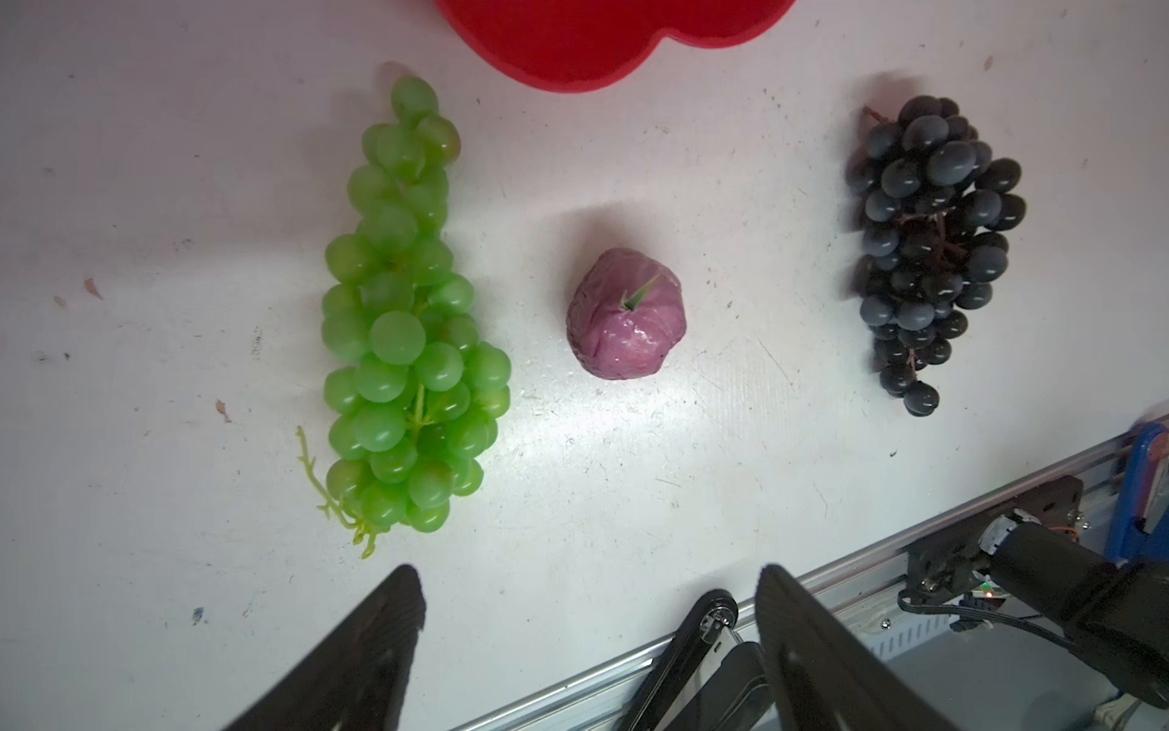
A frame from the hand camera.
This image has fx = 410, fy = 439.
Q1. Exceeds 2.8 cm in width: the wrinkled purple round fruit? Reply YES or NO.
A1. YES

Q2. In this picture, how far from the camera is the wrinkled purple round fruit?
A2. 17.6 cm

